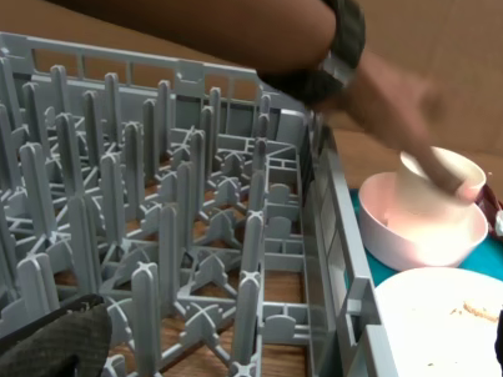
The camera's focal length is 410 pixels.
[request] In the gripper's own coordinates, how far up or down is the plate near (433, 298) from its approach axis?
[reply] The TCP, moving up or down in the gripper's frame to center on the plate near (433, 298), needs to go 0.160 m down.
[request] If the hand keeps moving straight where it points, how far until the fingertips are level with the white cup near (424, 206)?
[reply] About 0.224 m.
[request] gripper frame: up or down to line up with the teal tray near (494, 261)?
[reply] You'd move down.
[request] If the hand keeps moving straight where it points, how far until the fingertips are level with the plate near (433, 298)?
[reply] About 0.177 m.
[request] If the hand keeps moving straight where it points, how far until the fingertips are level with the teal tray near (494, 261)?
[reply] About 0.248 m.
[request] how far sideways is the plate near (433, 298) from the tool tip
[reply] Best guess: 0.103 m to the right.
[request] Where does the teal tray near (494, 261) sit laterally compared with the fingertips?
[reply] It comes to 0.186 m to the right.
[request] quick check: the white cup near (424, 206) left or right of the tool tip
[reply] Right!
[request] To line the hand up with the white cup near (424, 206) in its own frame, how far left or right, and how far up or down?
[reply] Move 0.101 m to the right and 0.102 m down.
